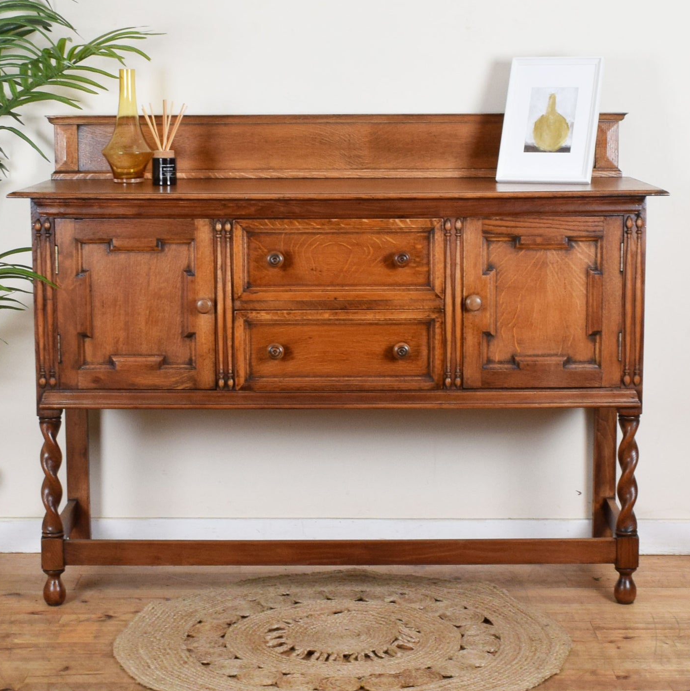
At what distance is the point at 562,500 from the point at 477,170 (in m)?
1.07

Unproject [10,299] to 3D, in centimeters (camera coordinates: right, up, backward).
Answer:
(-94, 13, -272)

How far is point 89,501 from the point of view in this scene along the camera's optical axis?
3057 millimetres

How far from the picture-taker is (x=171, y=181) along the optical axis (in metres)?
2.68

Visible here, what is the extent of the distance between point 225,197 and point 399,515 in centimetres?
122

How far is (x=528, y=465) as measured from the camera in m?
3.07

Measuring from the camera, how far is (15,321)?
301cm

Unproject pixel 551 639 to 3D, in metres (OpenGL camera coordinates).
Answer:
(0.53, -0.75, -2.47)

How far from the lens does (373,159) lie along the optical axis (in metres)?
2.90

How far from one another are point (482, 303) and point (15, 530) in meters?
1.68

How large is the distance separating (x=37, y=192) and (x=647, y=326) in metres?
1.84

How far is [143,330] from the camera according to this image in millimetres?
2493

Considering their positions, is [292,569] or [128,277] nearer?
[128,277]

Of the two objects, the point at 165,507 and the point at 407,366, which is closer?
the point at 407,366

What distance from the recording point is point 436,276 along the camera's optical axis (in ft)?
8.10

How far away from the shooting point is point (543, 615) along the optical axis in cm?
261

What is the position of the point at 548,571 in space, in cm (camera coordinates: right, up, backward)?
(61, -68, -293)

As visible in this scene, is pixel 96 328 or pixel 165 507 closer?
pixel 96 328

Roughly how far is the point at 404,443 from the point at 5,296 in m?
1.32

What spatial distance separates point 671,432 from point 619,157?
2.88 feet

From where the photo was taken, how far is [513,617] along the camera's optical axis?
2596 millimetres
